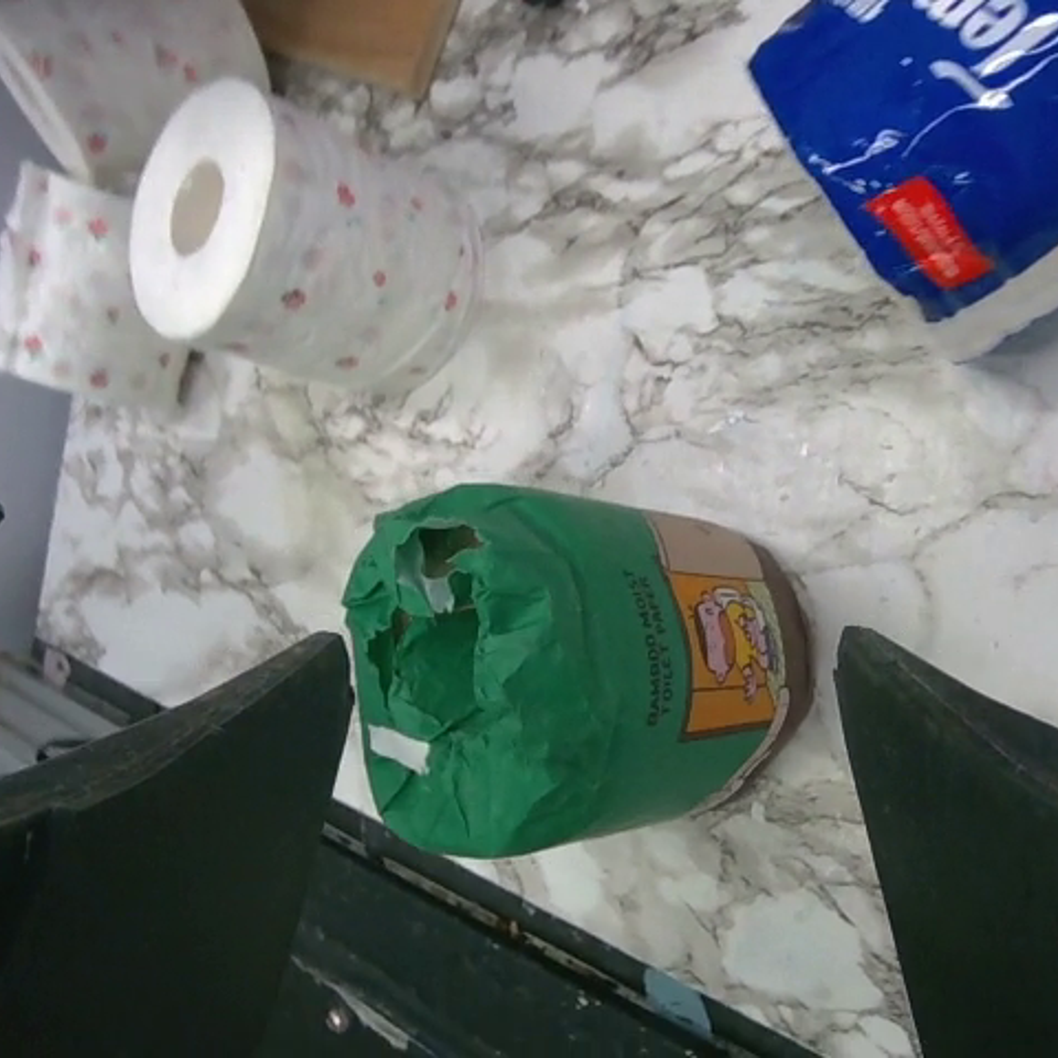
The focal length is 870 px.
If the green roll located at 583,666 and the bare white paper towel roll located at 298,252 exchange spots in this image, where does the green roll located at 583,666 sit relative to the bare white paper towel roll located at 298,252, right or left? left
To close the gap between the green roll located at 583,666 and the bare white paper towel roll located at 298,252 by moving only the bare white paper towel roll located at 298,252, which way should the arm slide it in the image, right or left? right
If the robot must leave behind whichever item appears nearer the bottom of the photo, which of the bare white paper towel roll located at 298,252 or the green roll located at 583,666 does it take? the bare white paper towel roll
Working up from the photo's lower edge, would the green roll located at 583,666 be met sooner than the bare white paper towel roll located at 298,252? yes
